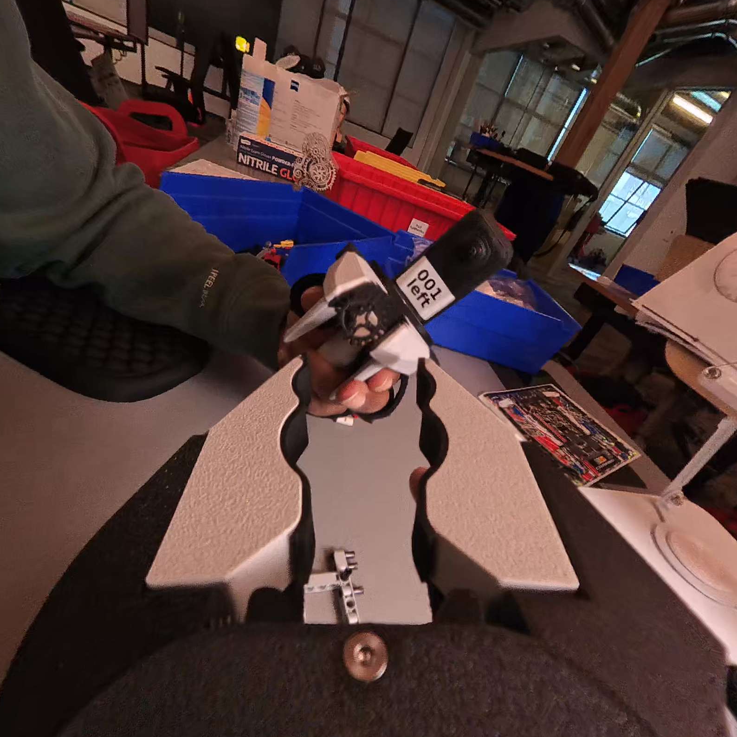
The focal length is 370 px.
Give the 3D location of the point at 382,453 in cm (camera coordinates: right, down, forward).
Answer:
(1.3, 8.2, 35.0)

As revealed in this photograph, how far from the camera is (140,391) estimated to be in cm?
30.1

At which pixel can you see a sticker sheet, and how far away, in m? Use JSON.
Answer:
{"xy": [558, 430], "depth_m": 0.502}

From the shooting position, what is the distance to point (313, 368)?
0.807 ft

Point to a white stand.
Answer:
(674, 575)

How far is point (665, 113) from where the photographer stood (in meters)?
5.058

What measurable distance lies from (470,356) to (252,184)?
43.1 centimetres

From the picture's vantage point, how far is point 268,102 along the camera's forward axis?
1036mm

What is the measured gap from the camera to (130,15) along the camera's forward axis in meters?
2.933

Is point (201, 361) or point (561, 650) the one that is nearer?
point (561, 650)

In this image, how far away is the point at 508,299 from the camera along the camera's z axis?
0.640m

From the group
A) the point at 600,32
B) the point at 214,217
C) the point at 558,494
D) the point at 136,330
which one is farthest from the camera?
the point at 600,32

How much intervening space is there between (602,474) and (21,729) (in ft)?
1.743

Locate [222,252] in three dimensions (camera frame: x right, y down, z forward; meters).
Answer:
(-0.135, -0.107, 0.356)

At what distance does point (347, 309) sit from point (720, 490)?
7.651 ft

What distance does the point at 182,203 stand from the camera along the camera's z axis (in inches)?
20.06

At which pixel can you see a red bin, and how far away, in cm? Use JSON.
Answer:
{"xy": [384, 190], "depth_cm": 76.6}

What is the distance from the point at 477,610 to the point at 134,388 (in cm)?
31.7

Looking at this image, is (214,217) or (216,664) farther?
(214,217)

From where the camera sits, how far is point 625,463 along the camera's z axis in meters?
0.492
